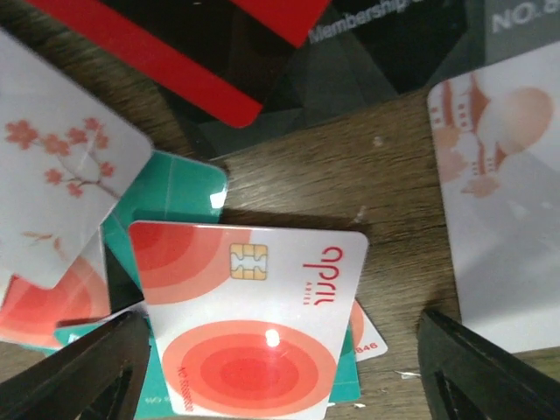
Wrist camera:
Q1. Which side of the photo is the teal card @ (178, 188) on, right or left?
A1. left

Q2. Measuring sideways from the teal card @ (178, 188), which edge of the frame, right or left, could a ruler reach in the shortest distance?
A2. left

